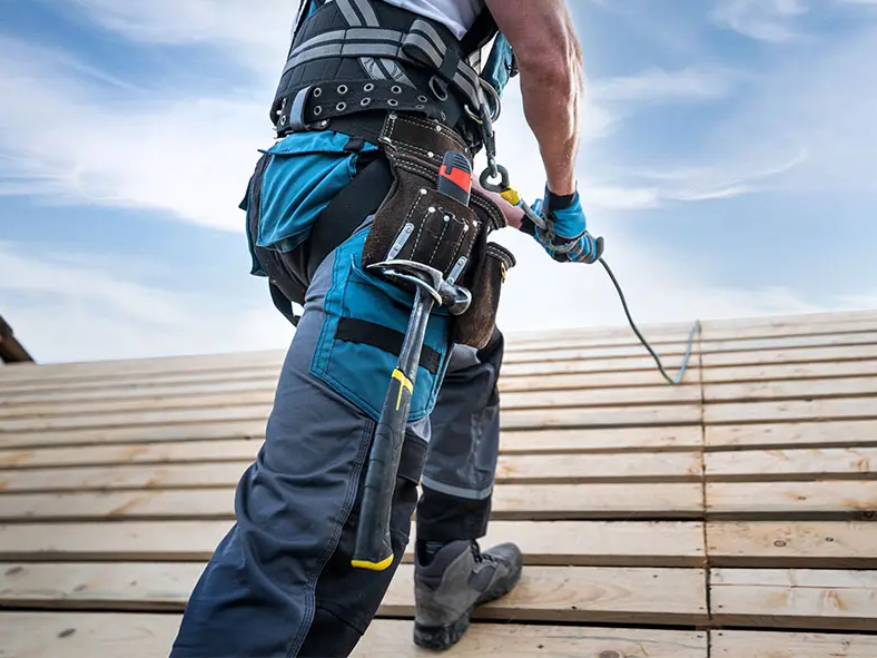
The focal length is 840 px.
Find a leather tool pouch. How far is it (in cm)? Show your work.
Location: (437, 223)
Endpoints: (388, 116), (489, 339)
Size in pixels = √((489 - 388)² + (339 - 116)²) = 245 px
Physical size ≈ 28.2 cm
Depth = focal length × physical size / size in pixels = 840 × 28.2 / 245 = 96.7 cm
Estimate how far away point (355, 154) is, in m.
0.973
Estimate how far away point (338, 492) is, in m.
0.843
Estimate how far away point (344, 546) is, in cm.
84.5
